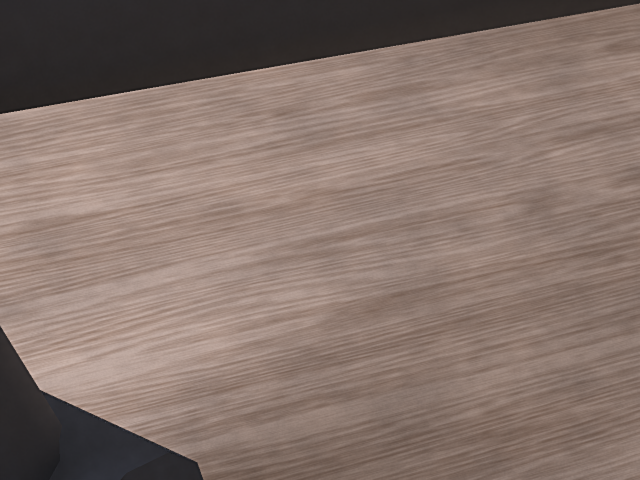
As for the surface at (101, 444) and the surface at (626, 177), the farther away is the surface at (626, 177).
In camera coordinates, the surface at (107, 418) has a depth of 23.8 in.
The depth at the surface at (42, 438) is 14.9 in.
Looking through the camera, the surface at (130, 421) is about 23.7 in away.
In this image, the depth of the surface at (386, 187) is roughly 29.3 in.
